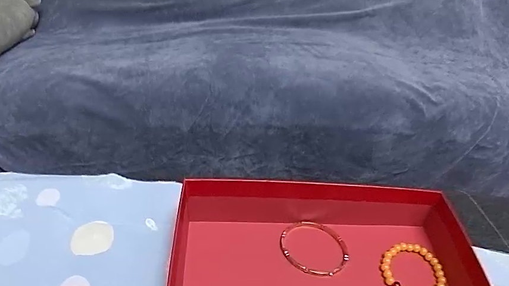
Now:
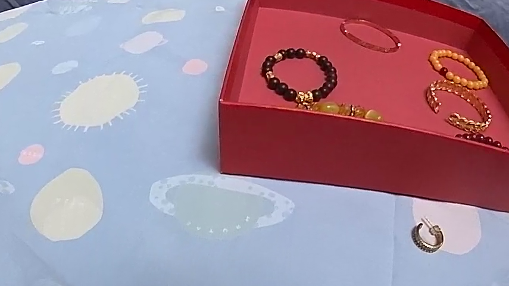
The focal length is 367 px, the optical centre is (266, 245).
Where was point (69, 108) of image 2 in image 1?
out of view
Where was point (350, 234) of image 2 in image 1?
out of view
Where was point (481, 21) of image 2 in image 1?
[443, 198]
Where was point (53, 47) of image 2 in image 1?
out of view
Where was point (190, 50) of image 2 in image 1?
out of view
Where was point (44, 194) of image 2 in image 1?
out of view
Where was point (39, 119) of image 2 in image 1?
out of view
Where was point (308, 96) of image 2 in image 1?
out of view
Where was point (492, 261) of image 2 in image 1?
out of view
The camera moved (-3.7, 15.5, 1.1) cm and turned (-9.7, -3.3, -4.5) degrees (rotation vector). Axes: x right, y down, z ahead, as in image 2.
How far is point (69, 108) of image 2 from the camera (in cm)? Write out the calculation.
Same point in image 1: out of view, so can't triangulate
Depth by eye ≈ 21.7 cm
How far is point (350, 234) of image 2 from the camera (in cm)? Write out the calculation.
Same point in image 1: out of view, so can't triangulate
Depth by eye ≈ 18.1 cm
